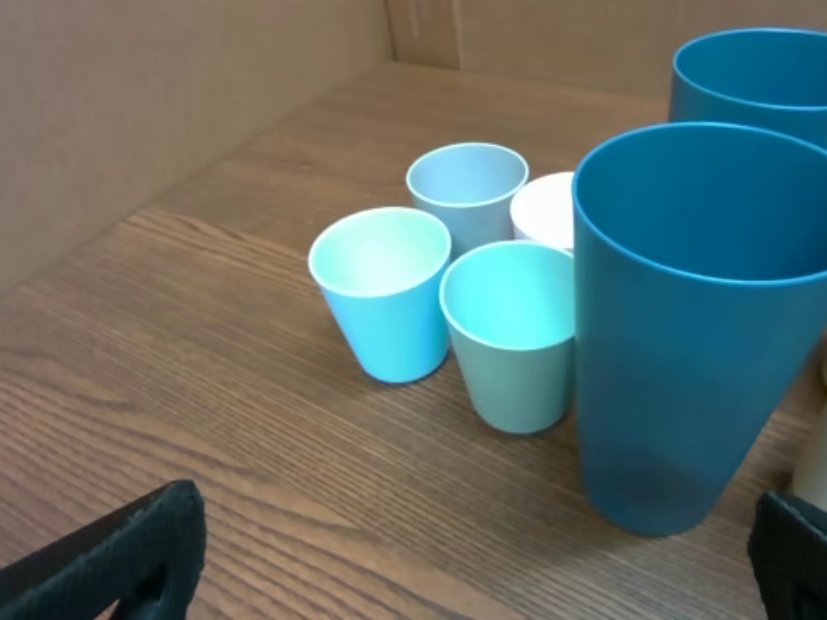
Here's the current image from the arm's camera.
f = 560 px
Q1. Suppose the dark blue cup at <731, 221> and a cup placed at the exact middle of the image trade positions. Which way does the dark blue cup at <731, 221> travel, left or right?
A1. left

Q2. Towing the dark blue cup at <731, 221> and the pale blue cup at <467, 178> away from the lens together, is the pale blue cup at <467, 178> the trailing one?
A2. no

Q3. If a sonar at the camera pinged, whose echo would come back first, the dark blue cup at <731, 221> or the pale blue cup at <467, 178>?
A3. the dark blue cup

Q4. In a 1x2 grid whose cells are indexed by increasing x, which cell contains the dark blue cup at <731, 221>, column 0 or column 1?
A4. column 1

